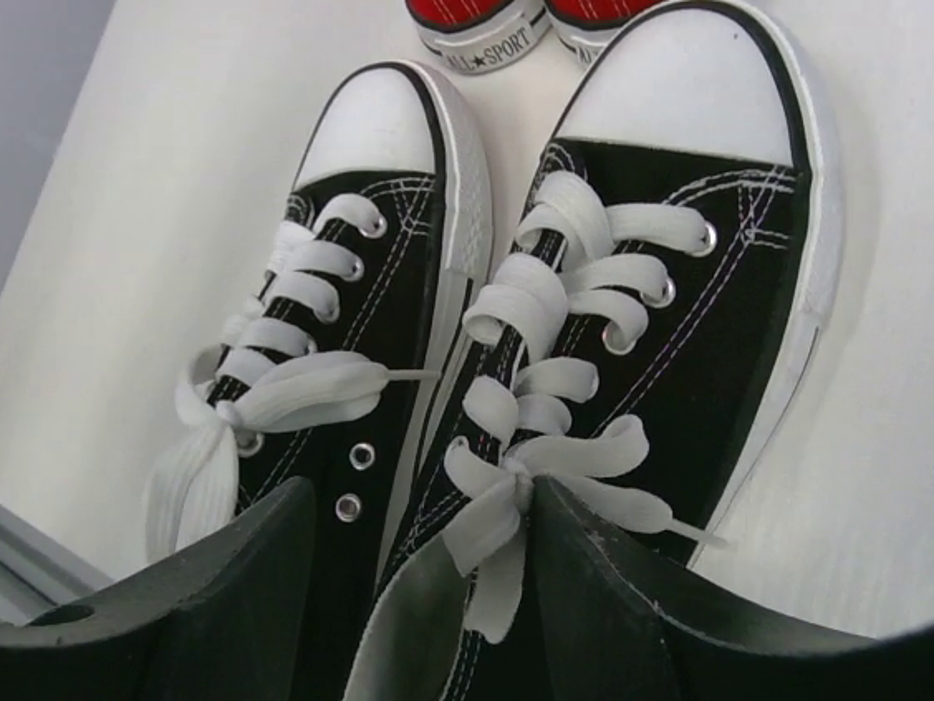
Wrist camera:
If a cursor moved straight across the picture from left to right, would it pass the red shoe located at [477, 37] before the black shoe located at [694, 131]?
yes

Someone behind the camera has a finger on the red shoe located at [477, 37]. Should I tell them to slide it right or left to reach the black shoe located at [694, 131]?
right

